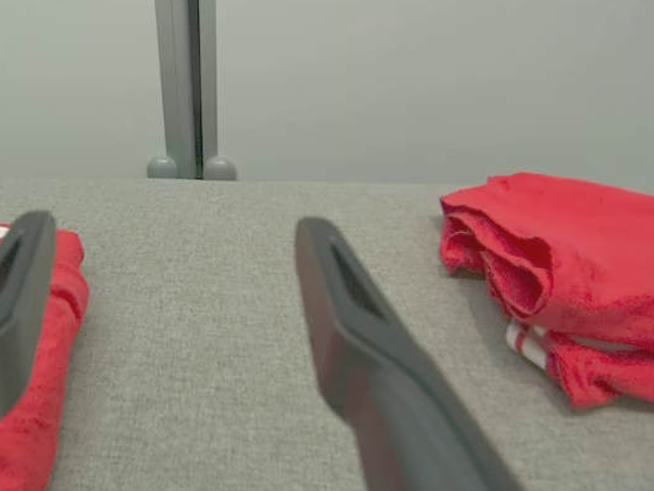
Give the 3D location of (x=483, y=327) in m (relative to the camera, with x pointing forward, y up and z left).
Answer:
(0.311, -0.037, -0.070)

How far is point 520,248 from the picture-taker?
29.7 centimetres

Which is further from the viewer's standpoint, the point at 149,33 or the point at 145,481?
the point at 149,33

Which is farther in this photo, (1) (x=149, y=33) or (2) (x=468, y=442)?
(1) (x=149, y=33)

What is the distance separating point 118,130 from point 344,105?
0.265 m

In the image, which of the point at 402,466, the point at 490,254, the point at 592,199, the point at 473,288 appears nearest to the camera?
the point at 402,466

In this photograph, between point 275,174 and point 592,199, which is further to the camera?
point 275,174

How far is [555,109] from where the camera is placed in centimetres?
71.0

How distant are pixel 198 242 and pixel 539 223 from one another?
0.585 feet

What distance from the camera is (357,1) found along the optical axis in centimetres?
63.0

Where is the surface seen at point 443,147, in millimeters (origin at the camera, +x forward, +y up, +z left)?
(729, 112, -126)

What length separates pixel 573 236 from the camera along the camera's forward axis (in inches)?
12.39

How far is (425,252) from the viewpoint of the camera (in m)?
0.364

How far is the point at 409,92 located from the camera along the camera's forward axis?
688mm

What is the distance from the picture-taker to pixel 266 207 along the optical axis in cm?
40.3

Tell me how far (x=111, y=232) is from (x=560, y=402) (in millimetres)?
244

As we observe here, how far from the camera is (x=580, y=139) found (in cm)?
73.1

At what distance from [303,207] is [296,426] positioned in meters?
0.185

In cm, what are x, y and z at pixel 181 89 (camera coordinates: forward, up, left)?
(67.4, 17.9, 16.4)

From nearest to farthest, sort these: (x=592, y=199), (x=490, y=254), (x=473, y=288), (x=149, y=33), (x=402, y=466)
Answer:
1. (x=402, y=466)
2. (x=490, y=254)
3. (x=473, y=288)
4. (x=592, y=199)
5. (x=149, y=33)

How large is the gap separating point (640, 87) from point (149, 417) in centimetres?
64.6

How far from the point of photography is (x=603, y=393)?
10.71 inches

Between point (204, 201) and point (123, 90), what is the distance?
1.085 feet
